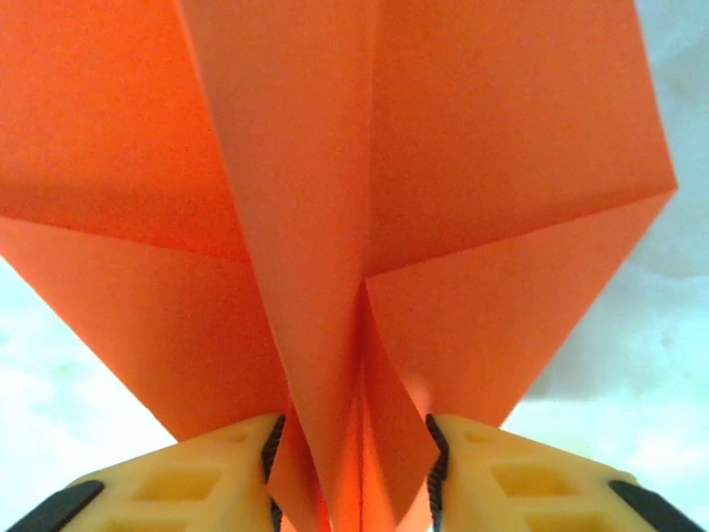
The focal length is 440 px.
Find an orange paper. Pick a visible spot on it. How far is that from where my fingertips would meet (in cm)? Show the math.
Where the fingertips would meet: at (357, 435), depth: about 9.3 cm
Orange paper: at (402, 211), depth: about 7.2 cm
Ahead = object depth - fingertip depth = 7.2 - 9.3 = -2.1 cm
Right of the fingertips: about 0.7 cm
Down from the fingertips: about -4.5 cm
Straight-line distance = sqrt(ahead^2 + right^2 + down^2) = sqrt((-2.1)^2 + 0.7^2 + (-4.5)^2) = 5.0 cm
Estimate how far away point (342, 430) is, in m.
0.08
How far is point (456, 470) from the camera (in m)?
0.07
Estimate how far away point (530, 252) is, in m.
0.08
